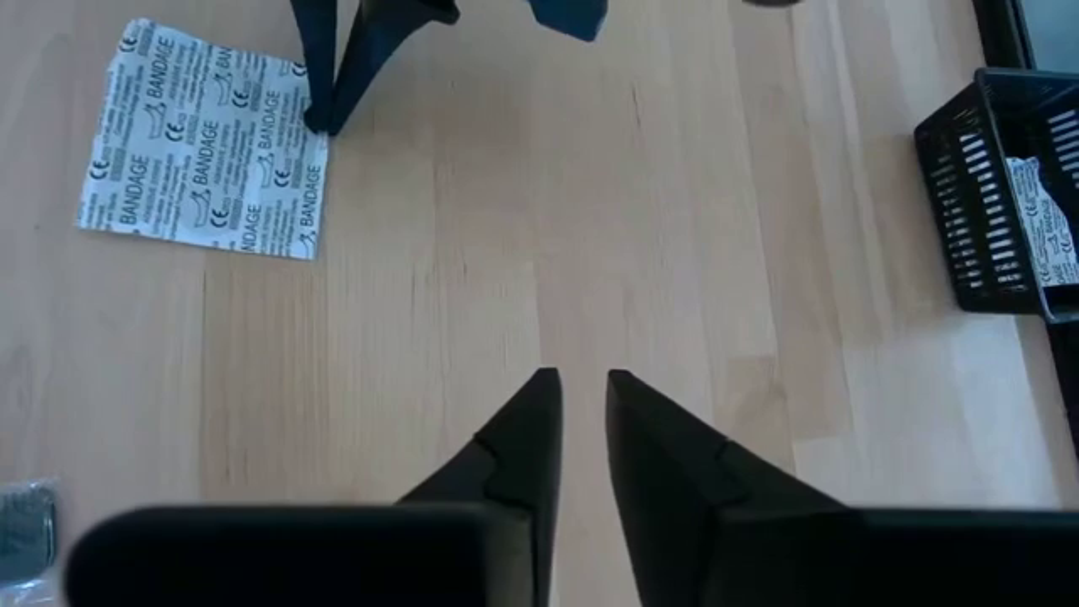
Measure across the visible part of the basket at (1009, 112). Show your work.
Actual size ≈ 14.5 cm
Edge pixels: (997, 69), (997, 312)
Size in pixels = 312 - 69 = 243 px
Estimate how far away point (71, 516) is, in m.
0.184
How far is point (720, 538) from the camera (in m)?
0.058
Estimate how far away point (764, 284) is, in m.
0.301
